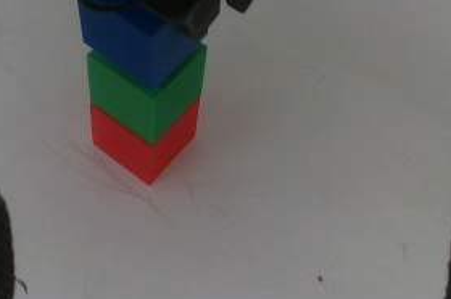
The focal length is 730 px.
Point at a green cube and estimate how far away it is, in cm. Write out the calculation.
Location: (144, 108)
Edges: (90, 100), (199, 92)
Apparent size = √((199 − 90)² + (100 − 92)²) = 109 px
Real size ≈ 6.6 cm
Distance from the camera = focal length × real size ÷ apparent size = 730 × 6.6 ÷ 109 = 44.2 cm
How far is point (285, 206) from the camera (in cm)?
47.1
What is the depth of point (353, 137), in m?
0.509
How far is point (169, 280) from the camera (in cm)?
43.4
